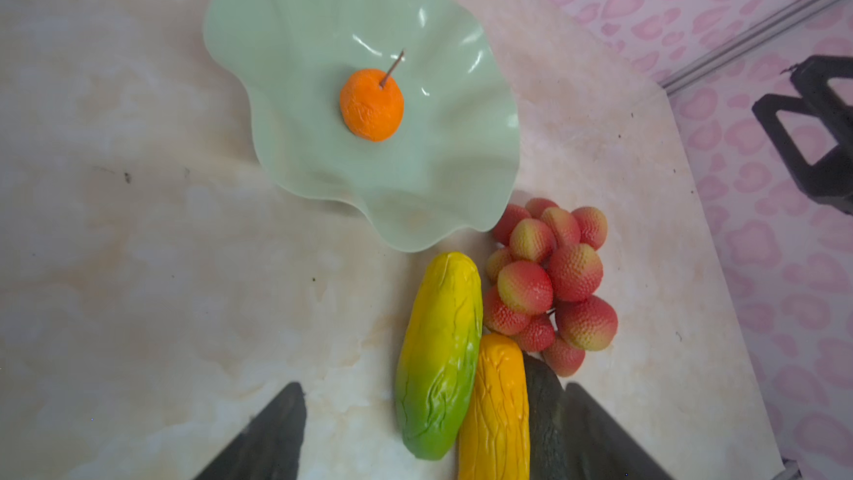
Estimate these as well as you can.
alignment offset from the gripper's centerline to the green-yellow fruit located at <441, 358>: 0.7 centimeters right / 7.4 centimeters down.
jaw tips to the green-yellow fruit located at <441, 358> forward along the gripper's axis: 7.9 centimeters.
